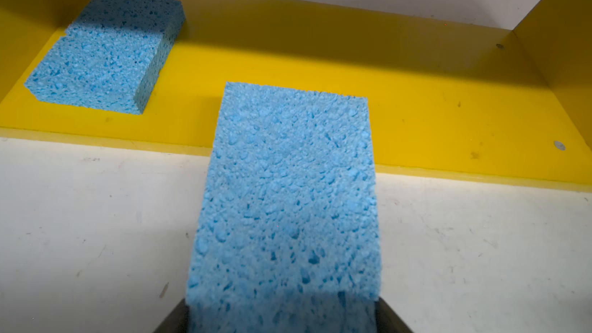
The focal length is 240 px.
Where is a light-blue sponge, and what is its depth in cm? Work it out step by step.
Pixel: (285, 279)
Opposite edges: (196, 236), (378, 236)
Size in the image = 378 - 196 = 182 px
True size ≈ 7.2 cm
Depth = focal length * true size / size in the image = 240 * 7.2 / 182 = 9.5 cm
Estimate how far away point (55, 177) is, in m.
0.169
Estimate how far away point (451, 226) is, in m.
0.184
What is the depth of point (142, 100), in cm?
18.5
